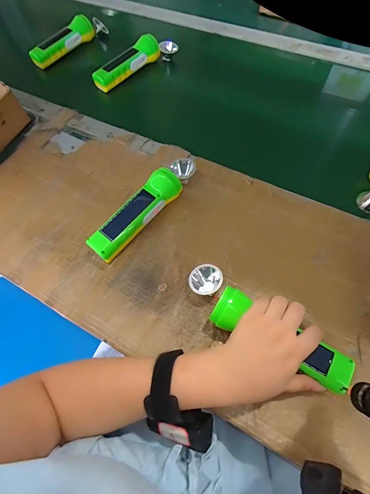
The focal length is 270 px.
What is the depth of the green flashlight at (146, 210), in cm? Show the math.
Opposite edges: (190, 158), (97, 254)
Actual span ~ 20.5 cm
Span in the image = sqrt((190 - 97)**2 + (254 - 158)**2) = 134 px
Depth = focal length * actual span / span in the image = 270 * 20.5 / 134 = 41.3 cm
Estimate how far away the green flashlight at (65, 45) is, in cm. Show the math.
Opposite edges: (35, 65), (91, 22)
Actual span ~ 17.3 cm
Span in the image = sqrt((91 - 35)**2 + (65 - 22)**2) = 71 px
Depth = focal length * actual span / span in the image = 270 * 17.3 / 71 = 65.8 cm
